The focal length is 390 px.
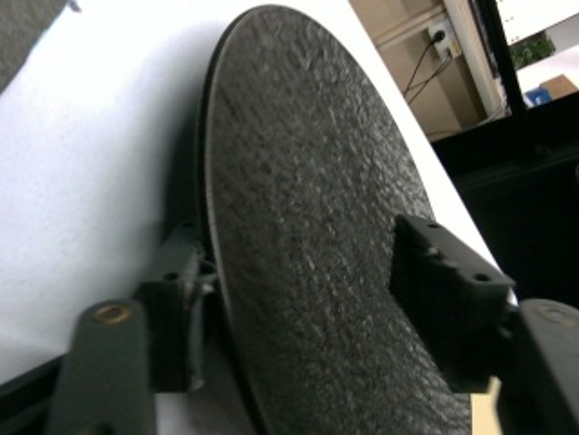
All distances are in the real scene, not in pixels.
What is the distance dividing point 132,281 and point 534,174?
134.5 cm

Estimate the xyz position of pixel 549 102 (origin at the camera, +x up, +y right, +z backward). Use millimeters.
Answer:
(335, 756, -1165)

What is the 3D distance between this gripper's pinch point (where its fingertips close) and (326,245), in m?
0.032

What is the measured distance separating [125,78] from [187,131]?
0.023 m

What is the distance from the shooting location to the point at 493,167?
1282mm

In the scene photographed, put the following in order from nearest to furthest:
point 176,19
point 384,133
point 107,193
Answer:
point 107,193 < point 176,19 < point 384,133

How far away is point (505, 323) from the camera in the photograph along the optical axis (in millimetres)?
70

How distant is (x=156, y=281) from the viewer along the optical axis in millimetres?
65

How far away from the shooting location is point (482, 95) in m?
1.345

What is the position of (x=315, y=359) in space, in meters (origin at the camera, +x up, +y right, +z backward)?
(-0.039, 0.007, -0.107)

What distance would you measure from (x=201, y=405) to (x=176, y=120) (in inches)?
3.13

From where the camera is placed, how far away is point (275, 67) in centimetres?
13.4

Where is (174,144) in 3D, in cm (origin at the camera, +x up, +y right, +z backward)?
(2.2, -3.4, -11.5)

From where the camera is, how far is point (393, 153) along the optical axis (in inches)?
8.95

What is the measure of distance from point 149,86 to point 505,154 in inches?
53.66

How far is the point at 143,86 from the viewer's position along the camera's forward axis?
111 millimetres

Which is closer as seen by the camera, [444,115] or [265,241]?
[265,241]

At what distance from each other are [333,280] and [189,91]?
0.267 feet

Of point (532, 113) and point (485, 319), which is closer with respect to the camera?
point (485, 319)

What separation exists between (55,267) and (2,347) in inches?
0.66

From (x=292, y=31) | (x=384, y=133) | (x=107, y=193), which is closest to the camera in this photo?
(x=107, y=193)

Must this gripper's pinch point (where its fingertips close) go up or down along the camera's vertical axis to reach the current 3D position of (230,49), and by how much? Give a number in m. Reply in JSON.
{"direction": "up", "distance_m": 0.050}

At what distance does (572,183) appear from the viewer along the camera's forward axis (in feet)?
3.858

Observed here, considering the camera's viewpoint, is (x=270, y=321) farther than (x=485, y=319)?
Yes

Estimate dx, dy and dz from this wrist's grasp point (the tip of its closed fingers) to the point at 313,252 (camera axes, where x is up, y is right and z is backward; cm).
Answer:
(-0.4, 0.3, -1.8)

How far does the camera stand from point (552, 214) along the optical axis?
122.9 cm

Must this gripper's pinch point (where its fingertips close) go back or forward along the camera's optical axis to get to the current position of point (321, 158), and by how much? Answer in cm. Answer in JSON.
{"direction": "forward", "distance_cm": 5.2}
